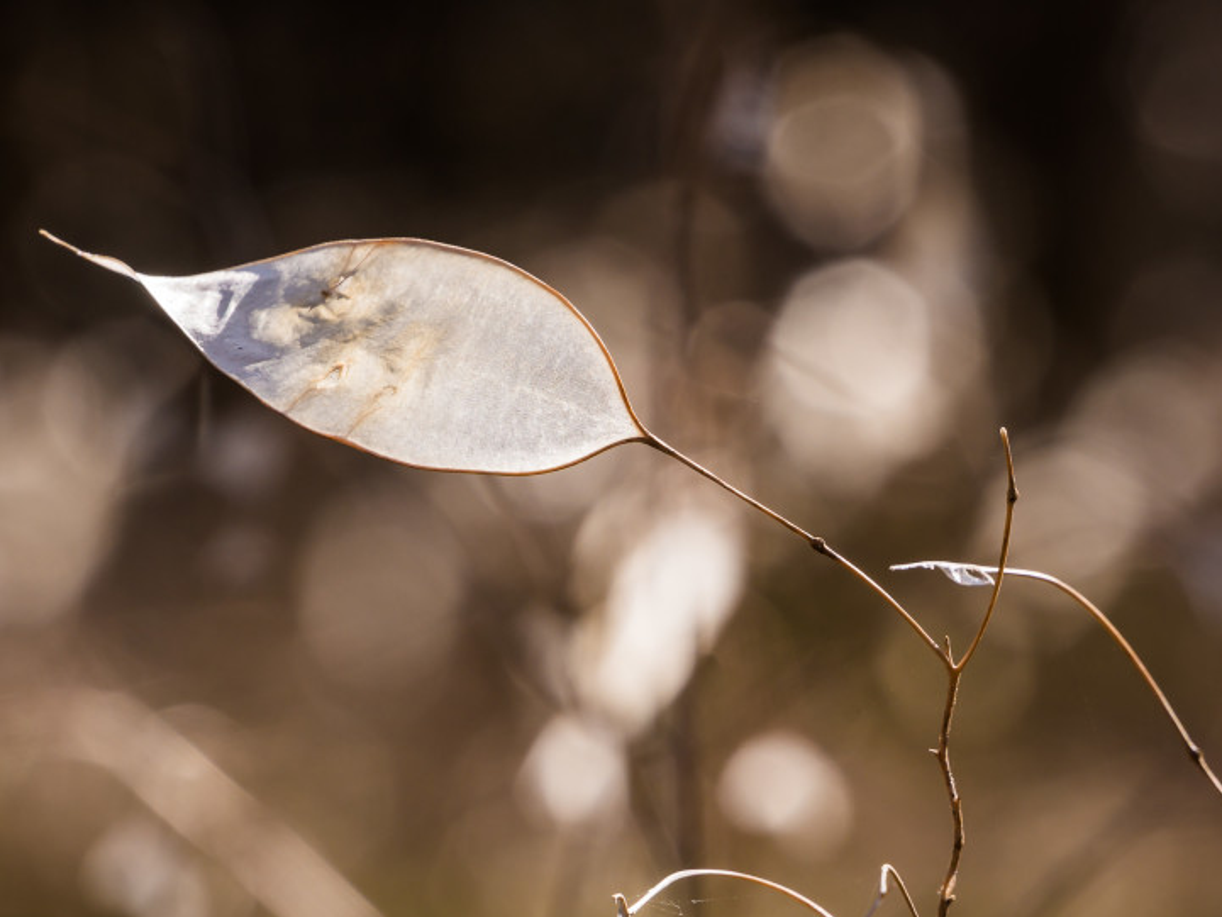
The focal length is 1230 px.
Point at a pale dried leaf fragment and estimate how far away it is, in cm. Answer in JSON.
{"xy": [409, 355], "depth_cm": 11.4}
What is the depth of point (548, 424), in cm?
11.3
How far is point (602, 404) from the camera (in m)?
0.113
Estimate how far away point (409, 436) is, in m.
0.112
